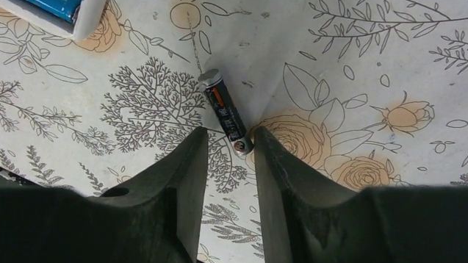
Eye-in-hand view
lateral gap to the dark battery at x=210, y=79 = Left: 0.008 m
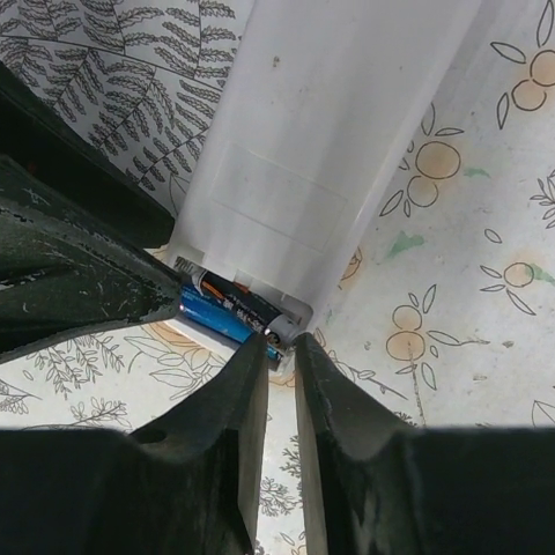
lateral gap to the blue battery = Left: 0.026 m
